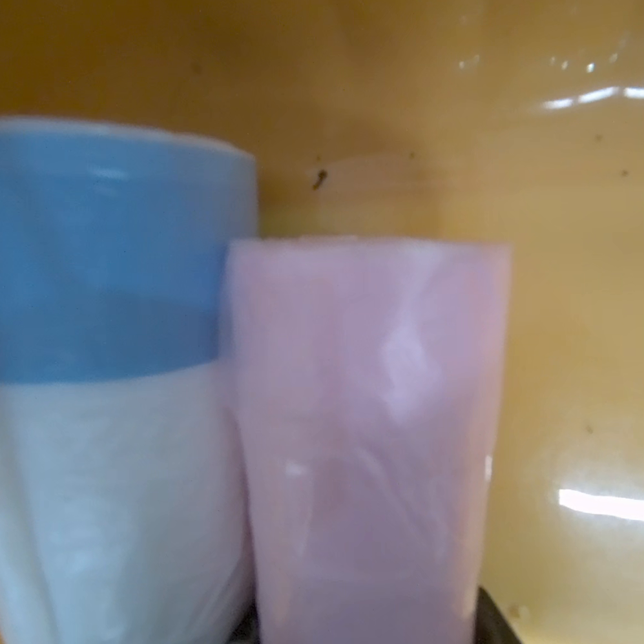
On the wrist cam picture, the white-and-blue roll near (64, 385) is away from where the fingers aim, vertically, by 6 cm up.
Relative to my fingers, the white-and-blue roll near (64, 385) is on my left.
From the viewpoint of this photo, the white-and-blue roll near (64, 385) is 6 cm away.
